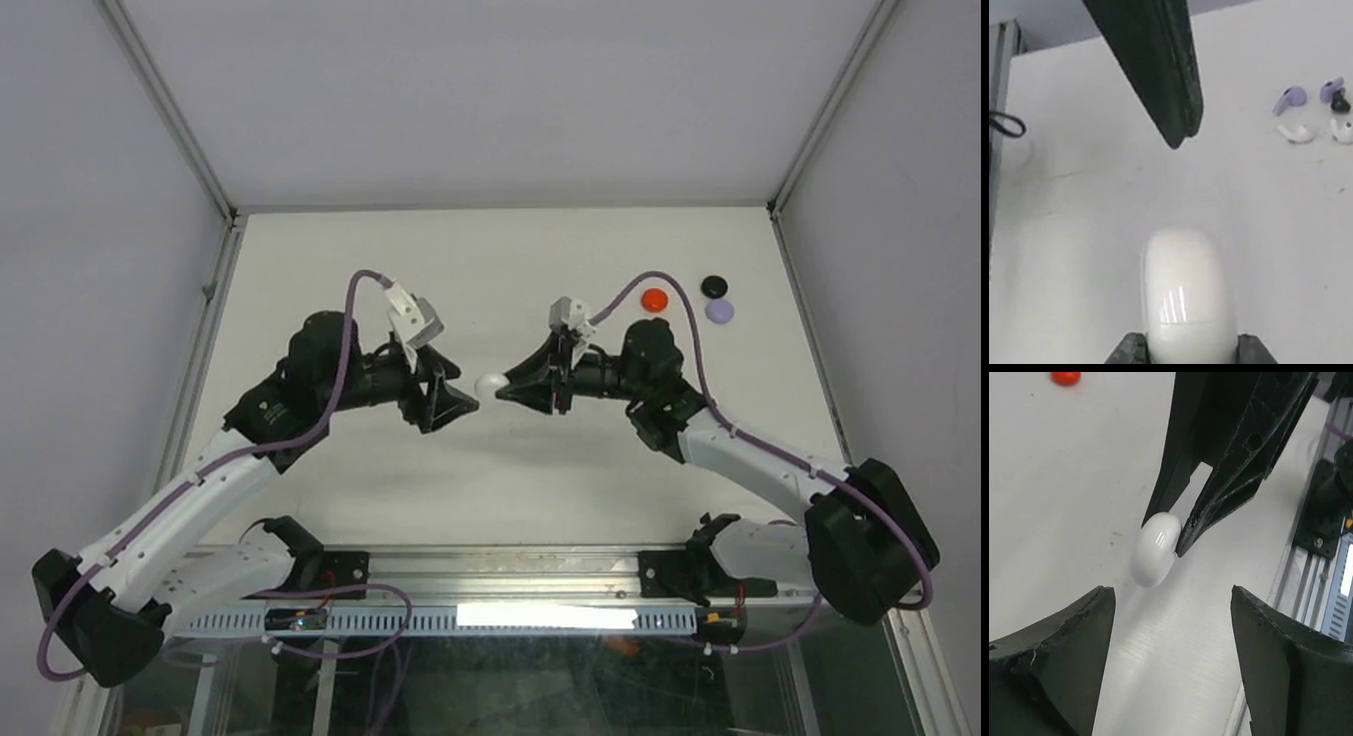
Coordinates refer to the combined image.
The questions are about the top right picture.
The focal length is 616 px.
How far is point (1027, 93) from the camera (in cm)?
59.7
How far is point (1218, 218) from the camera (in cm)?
45.6
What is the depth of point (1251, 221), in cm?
44.8
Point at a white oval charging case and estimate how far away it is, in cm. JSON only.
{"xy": [1191, 303], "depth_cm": 13.0}
